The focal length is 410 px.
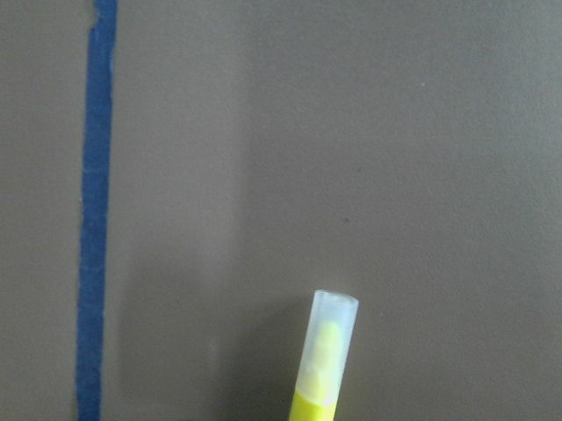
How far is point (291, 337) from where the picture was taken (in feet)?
0.502

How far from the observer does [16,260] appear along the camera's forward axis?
0.152 m

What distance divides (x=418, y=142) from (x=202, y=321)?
0.342ft

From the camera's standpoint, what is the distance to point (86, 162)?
15.0cm

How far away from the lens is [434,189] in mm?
150

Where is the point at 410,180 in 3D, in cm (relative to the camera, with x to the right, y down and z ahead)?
(4.7, -1.1, 15.0)

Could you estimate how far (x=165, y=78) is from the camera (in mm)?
149

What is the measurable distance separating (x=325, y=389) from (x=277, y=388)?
23 mm

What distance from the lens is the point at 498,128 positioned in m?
0.149

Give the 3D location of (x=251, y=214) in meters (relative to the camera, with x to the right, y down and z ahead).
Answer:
(-0.011, 0.002, 0.151)

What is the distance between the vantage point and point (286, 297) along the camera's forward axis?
152 mm

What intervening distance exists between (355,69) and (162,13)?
73mm

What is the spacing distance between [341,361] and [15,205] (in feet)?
0.436

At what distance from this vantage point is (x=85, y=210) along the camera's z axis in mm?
151

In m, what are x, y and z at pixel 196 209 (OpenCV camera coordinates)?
(-0.032, 0.000, 0.151)

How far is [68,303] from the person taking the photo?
0.501 feet

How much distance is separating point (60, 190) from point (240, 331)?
0.085 meters

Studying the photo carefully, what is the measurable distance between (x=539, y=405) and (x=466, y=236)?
0.071 metres
